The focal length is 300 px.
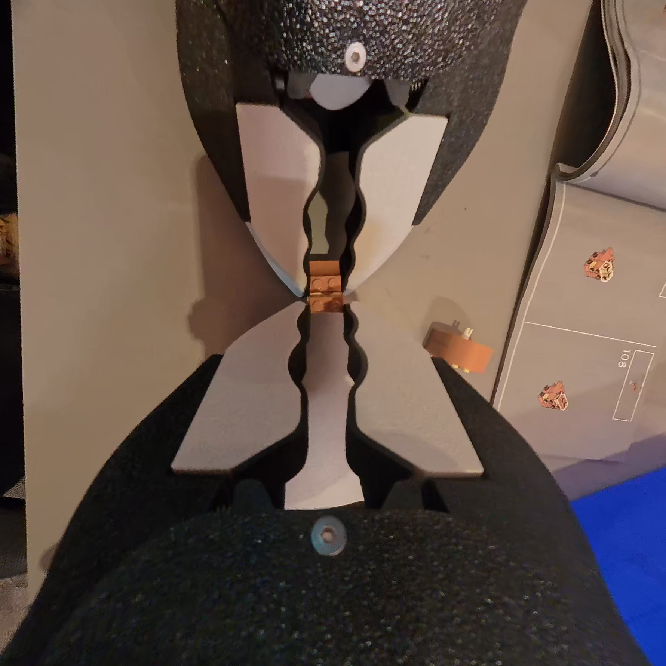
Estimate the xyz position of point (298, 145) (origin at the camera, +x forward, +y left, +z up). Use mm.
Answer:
(99, 12, 63)

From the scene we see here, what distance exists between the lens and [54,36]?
5.56 inches

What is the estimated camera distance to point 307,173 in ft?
0.348

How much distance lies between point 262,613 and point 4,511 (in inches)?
15.93

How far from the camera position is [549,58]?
182 mm

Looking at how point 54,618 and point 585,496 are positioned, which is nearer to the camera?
point 54,618

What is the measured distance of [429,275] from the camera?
194 mm

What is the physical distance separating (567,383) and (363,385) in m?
0.214

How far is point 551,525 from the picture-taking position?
5.7 centimetres

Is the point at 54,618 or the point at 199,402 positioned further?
the point at 199,402

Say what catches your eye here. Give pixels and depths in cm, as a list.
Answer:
- open instruction booklet (590, 318): 21.4 cm

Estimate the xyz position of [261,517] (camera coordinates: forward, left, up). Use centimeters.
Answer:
(5.2, 1.2, -3.1)

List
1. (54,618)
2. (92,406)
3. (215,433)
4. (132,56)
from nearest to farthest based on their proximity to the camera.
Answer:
(54,618) < (215,433) < (132,56) < (92,406)

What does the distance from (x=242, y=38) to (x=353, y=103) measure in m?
0.063

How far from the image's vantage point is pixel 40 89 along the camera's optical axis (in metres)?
0.144

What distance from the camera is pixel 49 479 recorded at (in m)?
0.178

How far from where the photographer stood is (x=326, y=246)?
0.593 ft

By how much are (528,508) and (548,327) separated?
0.192 metres
